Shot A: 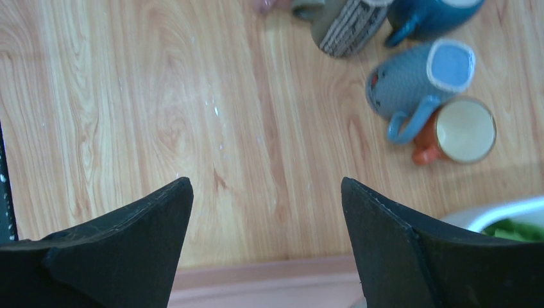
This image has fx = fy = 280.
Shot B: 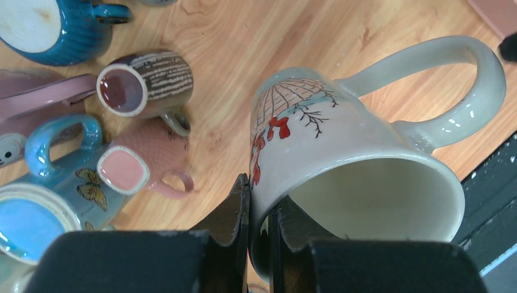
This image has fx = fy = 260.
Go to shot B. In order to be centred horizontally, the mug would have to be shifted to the right.
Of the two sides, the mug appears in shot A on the right.
